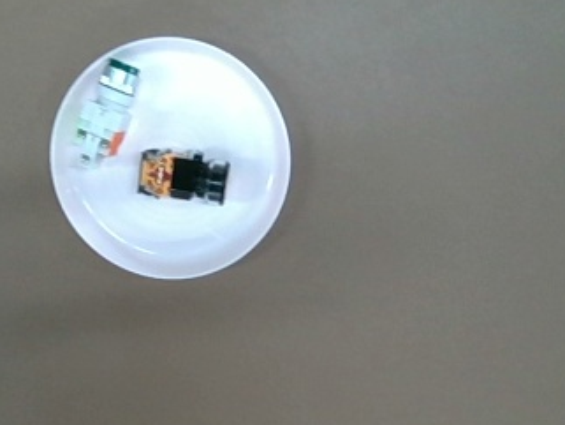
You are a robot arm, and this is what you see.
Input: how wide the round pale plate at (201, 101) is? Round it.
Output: about 0.19 m
